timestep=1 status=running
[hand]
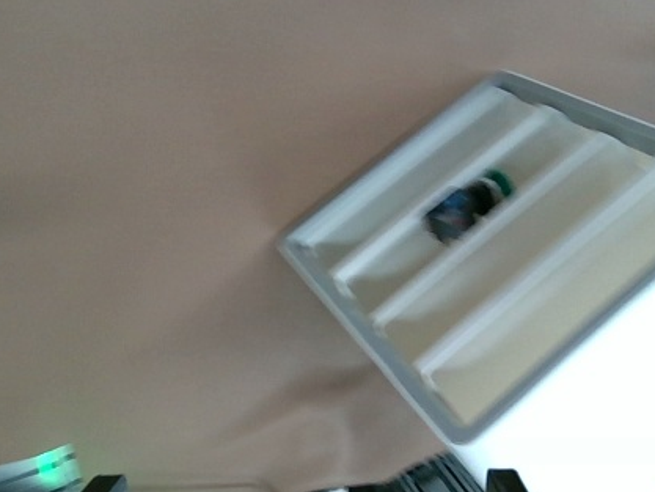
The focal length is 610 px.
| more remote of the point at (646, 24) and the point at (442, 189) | point at (646, 24) |
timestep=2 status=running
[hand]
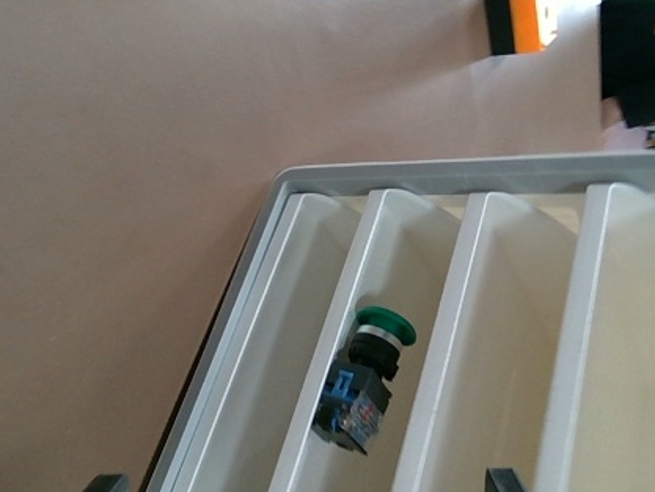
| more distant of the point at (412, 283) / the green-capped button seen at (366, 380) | point at (412, 283) |
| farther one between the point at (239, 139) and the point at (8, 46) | point at (239, 139) |
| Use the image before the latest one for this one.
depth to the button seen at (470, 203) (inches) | 20.6 |
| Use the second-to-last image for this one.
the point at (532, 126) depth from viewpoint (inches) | 21.4 |
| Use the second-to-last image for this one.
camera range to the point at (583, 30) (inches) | 25.1 |
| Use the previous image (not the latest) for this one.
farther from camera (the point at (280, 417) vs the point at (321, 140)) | point at (280, 417) |
